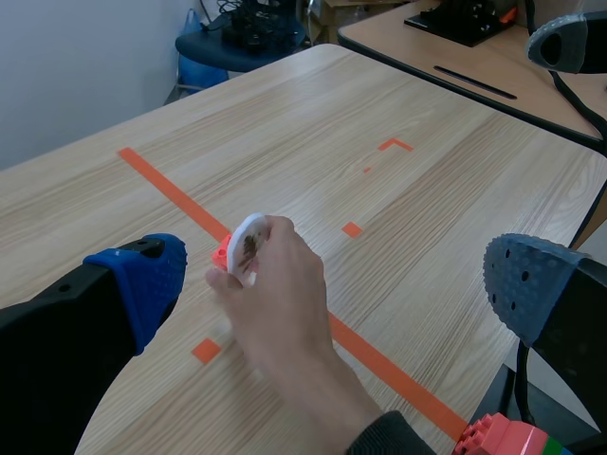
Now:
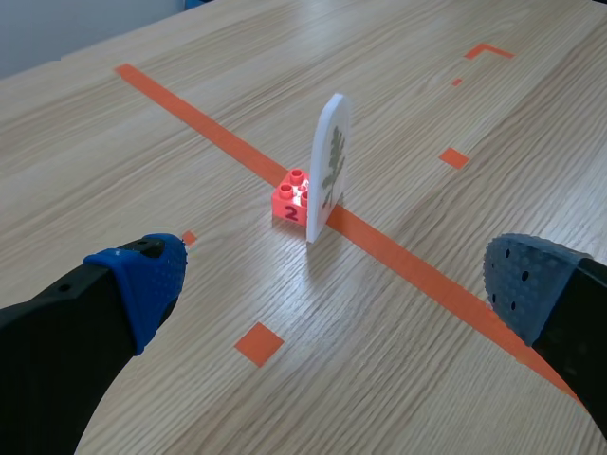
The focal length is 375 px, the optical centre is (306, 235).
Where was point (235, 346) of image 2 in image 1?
[191, 352]
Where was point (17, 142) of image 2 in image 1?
[48, 209]
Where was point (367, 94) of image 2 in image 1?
[300, 178]
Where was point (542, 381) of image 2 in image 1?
[375, 376]
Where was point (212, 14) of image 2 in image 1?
[194, 106]
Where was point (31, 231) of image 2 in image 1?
[60, 275]
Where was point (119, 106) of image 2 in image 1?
[122, 183]
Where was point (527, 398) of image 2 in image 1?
[364, 386]
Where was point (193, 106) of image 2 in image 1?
[174, 184]
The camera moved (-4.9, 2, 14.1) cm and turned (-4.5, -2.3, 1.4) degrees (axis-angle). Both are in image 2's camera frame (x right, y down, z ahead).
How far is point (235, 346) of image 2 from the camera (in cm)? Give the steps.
Same point in image 1: (191, 352)
Lens distortion: small
Without the rotation = (191, 352) rotated by (4.5, 2.3, -1.4) degrees = (212, 322)
Disparity in y = 322 - 346 = -24 px
Pixels from centre = 322 - 235 = 87 px
Depth = (focal length * move down - pixels from centre * move ahead) / disparity = (375 * 2 - 87 * 14.1) / (-24) = (750 - 1226.7) / (-24) = -476.7 / (-24) = 19.9 cm
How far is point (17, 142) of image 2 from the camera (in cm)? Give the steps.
Same point in image 1: (48, 209)
Lens distortion: small
Without the rotation = (48, 209) rotated by (4.5, 2.3, -1.4) degrees = (67, 186)
Disparity in x = 67 - 17 = 50 px
Pixels from centre = 67 - 306 = -239 px
Depth = (focal length * move right - pixels from centre * move ahead) / disparity = (375 * (-4.9) - (-239) * 14.1) / 50 = (-1837.5 - (-3369.9)) / 50 = 1532.4 / 50 = 30.6 cm
